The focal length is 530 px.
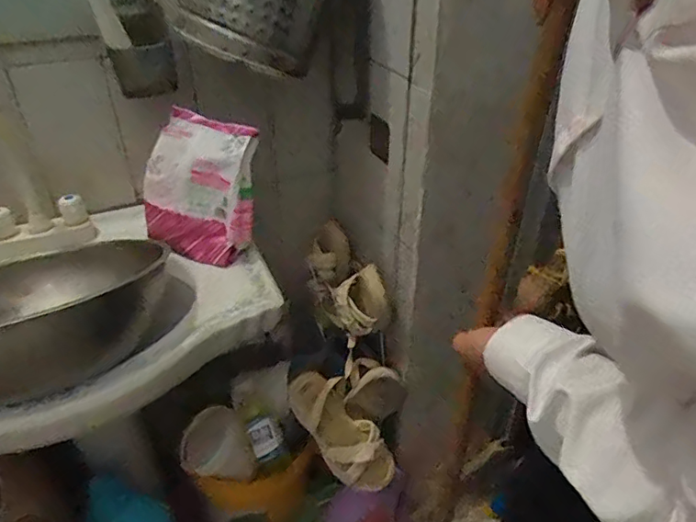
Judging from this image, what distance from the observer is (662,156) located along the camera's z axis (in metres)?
0.195

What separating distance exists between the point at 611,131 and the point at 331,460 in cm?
83.1

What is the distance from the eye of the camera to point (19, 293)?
2.438 ft

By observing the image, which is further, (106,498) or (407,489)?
(407,489)

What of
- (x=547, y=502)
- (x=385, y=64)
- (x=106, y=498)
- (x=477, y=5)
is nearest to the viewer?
(x=477, y=5)

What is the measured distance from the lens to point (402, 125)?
76.2 cm

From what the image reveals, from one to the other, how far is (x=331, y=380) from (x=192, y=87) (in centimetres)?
54.1

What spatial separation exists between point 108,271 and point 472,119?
0.537 metres

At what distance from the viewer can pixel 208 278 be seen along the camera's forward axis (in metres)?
0.764

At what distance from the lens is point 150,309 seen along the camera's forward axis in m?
0.694

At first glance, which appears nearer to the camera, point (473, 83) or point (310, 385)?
point (473, 83)

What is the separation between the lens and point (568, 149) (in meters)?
0.298

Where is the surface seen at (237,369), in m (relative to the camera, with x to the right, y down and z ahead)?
(-0.232, 0.228, 1.111)

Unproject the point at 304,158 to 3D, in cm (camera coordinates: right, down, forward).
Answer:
(-8.0, -18.9, 97.7)

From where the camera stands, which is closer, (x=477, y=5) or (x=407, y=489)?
(x=477, y=5)

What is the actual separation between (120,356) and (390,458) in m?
0.541

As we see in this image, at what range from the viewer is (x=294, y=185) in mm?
985

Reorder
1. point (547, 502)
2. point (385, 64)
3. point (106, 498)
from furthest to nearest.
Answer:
point (547, 502)
point (106, 498)
point (385, 64)

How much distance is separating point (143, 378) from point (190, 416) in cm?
43.2

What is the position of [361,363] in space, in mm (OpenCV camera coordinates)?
(25, 191, 987)

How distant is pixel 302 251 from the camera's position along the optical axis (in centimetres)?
104.8

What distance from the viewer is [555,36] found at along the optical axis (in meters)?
0.427

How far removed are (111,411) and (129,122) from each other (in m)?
0.452
